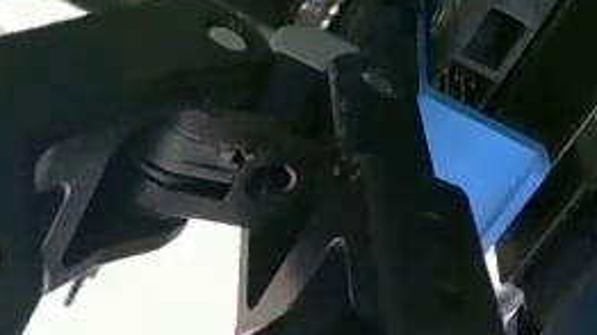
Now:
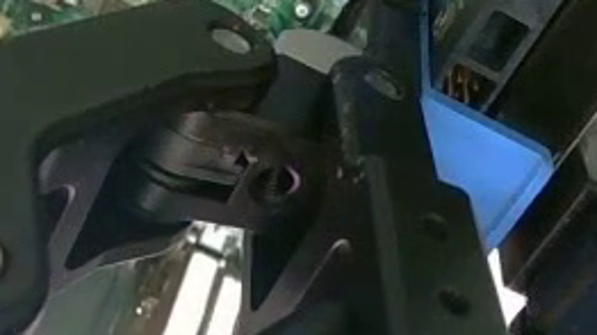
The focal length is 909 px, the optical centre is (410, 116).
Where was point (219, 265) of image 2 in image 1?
hidden
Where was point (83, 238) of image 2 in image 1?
on the gripper
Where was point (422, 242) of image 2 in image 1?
on the gripper
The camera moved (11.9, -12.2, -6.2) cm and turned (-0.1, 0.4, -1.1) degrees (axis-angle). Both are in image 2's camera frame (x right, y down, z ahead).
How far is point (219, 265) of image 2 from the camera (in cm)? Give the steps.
In image 1: hidden, so can't triangulate
Depth by eye ≈ 52.9 cm
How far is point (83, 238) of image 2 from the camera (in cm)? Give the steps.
In image 1: it moves with the camera, so can't triangulate
Depth by eye ≈ 10.3 cm
